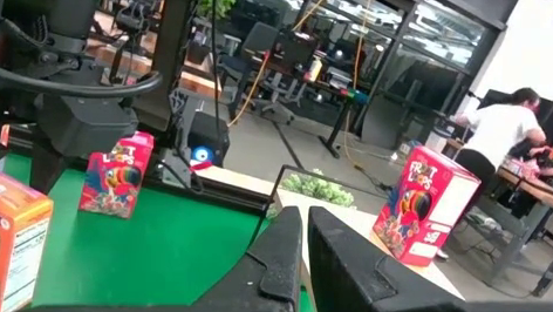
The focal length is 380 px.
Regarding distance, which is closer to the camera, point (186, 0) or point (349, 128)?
point (186, 0)

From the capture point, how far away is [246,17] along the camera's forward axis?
436.0cm

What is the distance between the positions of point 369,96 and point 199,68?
3.335 metres

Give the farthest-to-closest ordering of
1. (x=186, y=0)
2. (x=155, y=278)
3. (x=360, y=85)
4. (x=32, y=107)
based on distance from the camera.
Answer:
(x=360, y=85) > (x=186, y=0) > (x=155, y=278) > (x=32, y=107)

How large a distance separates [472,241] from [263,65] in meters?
2.851

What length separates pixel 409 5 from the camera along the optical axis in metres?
4.580

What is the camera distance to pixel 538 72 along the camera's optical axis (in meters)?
4.266

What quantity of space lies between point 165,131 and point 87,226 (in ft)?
0.645

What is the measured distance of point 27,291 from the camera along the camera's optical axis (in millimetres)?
359

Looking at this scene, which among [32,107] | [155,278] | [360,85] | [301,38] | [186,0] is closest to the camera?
[32,107]

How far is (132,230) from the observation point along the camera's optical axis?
1.774 ft

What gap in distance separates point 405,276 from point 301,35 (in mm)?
4578

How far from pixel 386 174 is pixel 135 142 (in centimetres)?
417.3

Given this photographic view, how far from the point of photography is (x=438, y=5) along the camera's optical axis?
15.251ft

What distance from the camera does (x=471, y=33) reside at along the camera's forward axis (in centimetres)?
476.3

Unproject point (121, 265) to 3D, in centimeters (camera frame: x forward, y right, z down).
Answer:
(46.8, -19.2, 13.5)

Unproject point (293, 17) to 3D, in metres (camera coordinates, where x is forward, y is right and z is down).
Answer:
(4.404, 0.195, -1.591)

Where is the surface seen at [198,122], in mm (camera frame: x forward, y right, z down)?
(2316, -471, -201)

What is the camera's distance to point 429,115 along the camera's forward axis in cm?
498.9

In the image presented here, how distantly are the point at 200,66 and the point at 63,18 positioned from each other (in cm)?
180.8

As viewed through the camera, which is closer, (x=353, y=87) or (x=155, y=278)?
(x=155, y=278)

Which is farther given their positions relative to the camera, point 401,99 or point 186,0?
point 401,99

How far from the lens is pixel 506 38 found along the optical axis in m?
4.662
